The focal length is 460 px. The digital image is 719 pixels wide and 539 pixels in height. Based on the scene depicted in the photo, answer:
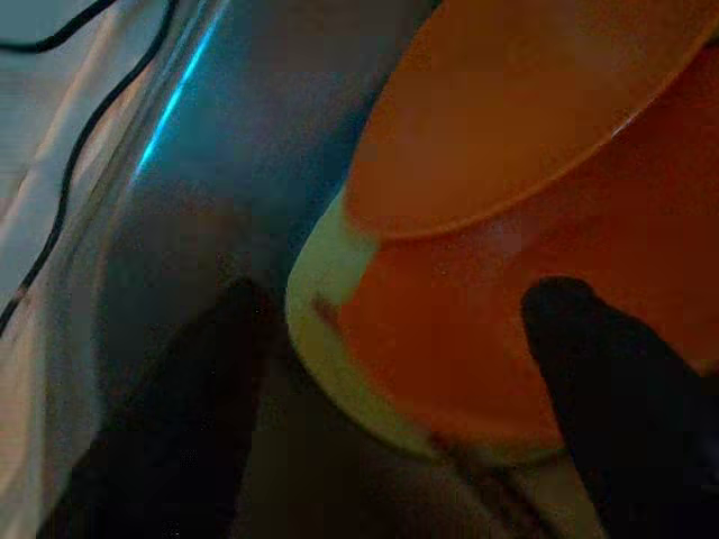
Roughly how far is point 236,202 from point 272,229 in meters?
0.031

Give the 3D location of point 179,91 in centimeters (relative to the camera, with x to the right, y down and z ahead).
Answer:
(-11.2, -11.0, 27.8)

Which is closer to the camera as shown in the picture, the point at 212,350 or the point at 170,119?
the point at 212,350

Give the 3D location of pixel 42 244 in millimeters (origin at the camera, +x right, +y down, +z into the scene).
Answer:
(-247, -20, 348)

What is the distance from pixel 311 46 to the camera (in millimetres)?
298

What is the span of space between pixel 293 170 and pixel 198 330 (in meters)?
0.259

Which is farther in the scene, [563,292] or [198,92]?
[198,92]

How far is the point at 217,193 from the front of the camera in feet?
0.987

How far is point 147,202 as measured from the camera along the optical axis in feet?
0.918

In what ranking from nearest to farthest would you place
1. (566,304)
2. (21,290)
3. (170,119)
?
1. (566,304)
2. (170,119)
3. (21,290)

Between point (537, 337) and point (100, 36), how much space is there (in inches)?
13.75

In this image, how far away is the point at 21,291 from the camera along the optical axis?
34.5 cm

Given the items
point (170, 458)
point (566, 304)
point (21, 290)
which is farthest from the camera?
point (21, 290)

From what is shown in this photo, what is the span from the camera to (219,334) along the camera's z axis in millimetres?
78

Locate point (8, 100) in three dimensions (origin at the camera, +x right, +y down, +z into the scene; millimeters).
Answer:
(-240, -115, 306)

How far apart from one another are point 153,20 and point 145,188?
131 millimetres

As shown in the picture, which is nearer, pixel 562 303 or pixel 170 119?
pixel 562 303

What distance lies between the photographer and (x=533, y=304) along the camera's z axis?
0.314ft

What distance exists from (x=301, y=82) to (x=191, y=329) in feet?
0.867

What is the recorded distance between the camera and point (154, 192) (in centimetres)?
28.1

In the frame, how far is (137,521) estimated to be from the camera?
5.7cm

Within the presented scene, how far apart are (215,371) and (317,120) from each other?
274 mm

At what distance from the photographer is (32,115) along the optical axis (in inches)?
12.44
